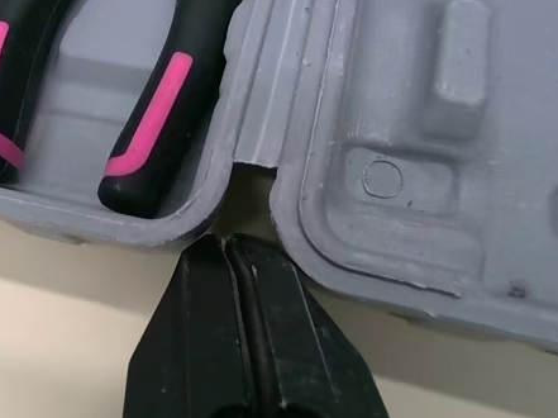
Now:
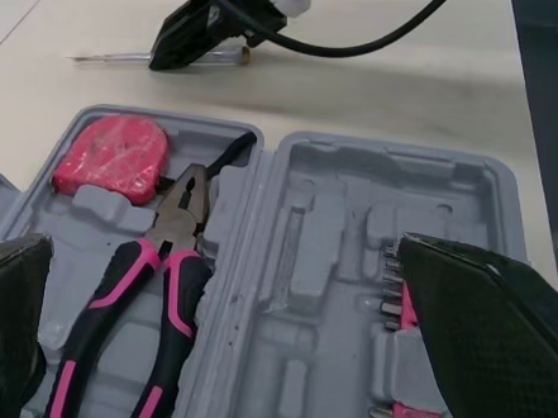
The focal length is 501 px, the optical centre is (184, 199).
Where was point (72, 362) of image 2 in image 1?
[2, 25]
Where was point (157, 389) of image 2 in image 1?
[182, 57]
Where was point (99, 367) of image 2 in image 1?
[64, 51]
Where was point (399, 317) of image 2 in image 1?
out of view
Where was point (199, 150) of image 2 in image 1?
out of view
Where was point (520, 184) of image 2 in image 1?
out of view
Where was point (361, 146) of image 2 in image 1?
out of view
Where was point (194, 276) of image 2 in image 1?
out of view
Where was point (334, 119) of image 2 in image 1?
out of view
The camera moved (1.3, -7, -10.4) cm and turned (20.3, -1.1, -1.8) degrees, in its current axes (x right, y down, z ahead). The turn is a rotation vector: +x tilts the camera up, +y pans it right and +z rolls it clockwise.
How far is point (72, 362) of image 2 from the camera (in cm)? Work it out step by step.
In image 1: (2, 25)
Lens distortion: small
Without the rotation = (2, 25) rotated by (-20.3, 1.1, 1.8) degrees = (25, 204)
Disparity in y = 204 − 362 = -158 px
Pixels from centre = 204 − 199 = 5 px
Depth = (focal length × move down − pixels from centre × move ahead) / disparity = (501 × (-7) − 5 × (-10.4)) / (-158) = (-3507 − (-52)) / (-158) = -3455 / (-158) = 21.9 cm
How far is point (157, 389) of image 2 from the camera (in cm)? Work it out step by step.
In image 1: (182, 57)
Lens distortion: small
Without the rotation = (182, 57) rotated by (-20.3, 1.1, 1.8) degrees = (193, 238)
Disparity in y = 238 − 389 = -151 px
Pixels from centre = 238 − 199 = 39 px
Depth = (focal length × move down − pixels from centre × move ahead) / disparity = (501 × (-7) − 39 × (-10.4)) / (-151) = (-3507 − (-405.6)) / (-151) = -3101.4 / (-151) = 20.5 cm
